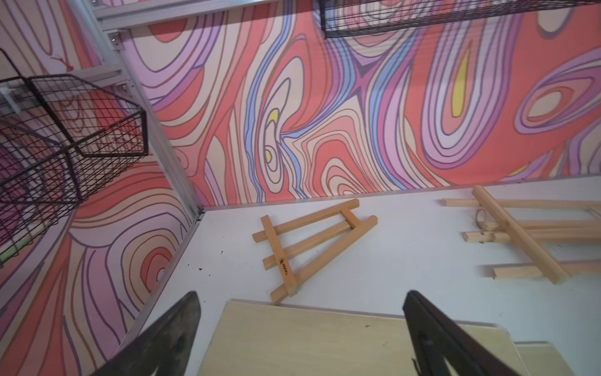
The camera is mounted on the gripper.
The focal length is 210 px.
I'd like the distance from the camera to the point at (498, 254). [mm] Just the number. 412
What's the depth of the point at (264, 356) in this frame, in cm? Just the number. 33.3
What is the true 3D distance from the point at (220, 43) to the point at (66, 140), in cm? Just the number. 31.7
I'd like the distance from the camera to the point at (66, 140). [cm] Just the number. 34.0
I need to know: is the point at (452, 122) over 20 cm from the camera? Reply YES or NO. YES
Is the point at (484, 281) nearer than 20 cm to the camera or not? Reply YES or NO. NO
